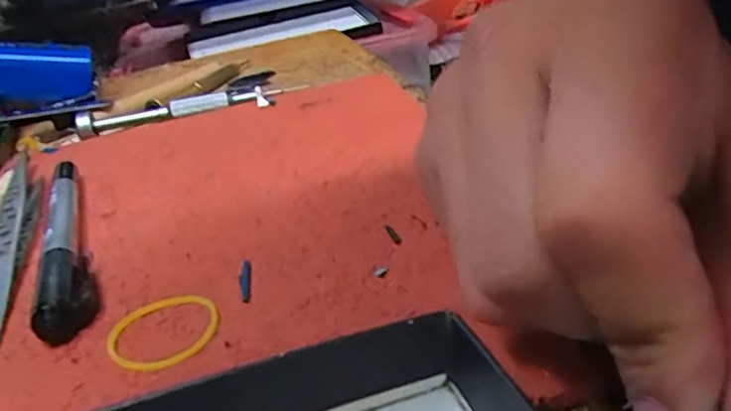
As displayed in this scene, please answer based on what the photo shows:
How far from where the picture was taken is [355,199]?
0.727ft

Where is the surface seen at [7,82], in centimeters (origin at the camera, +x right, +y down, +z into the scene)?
(-21.0, -7.2, 36.7)

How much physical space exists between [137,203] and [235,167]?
0.042 metres

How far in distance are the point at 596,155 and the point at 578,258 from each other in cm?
1.7

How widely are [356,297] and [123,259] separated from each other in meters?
0.087

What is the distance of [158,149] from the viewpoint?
0.973 feet

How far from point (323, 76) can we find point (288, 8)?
231 millimetres

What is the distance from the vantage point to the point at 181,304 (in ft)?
0.593

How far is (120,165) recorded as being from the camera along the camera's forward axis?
28.3 cm

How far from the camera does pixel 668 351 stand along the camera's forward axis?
0.327 ft

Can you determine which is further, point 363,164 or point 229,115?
point 229,115

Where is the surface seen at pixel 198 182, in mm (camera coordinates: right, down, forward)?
(-68, -10, 255)

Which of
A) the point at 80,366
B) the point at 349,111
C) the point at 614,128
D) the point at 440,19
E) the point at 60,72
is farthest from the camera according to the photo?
the point at 440,19

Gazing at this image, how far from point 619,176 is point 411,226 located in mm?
107

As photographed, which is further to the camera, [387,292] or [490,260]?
[387,292]

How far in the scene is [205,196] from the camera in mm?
245

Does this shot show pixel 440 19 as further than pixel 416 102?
Yes

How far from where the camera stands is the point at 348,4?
62.7cm

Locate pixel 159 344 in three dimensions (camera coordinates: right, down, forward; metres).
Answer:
(-0.054, 0.037, 0.166)

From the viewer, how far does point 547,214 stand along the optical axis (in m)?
0.101

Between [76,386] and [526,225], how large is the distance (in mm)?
117

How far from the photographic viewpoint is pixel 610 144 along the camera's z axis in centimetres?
9.8

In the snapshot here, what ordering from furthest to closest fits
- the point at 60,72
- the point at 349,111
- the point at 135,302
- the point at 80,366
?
the point at 60,72
the point at 349,111
the point at 135,302
the point at 80,366
